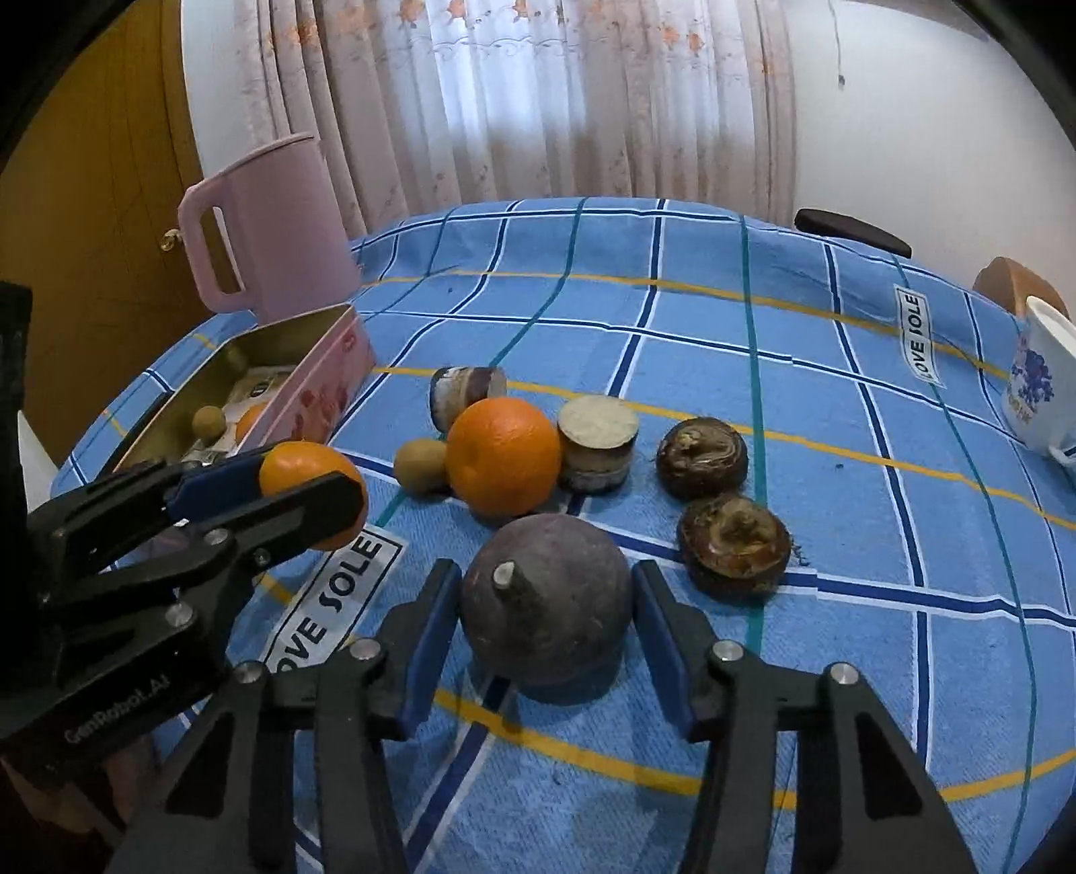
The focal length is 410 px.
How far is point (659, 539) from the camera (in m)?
0.150
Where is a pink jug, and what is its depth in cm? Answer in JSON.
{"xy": [296, 265], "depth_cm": 34.5}
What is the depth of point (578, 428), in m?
0.157
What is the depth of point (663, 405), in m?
0.203
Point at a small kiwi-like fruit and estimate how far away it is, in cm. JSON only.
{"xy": [420, 471], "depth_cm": 17.1}
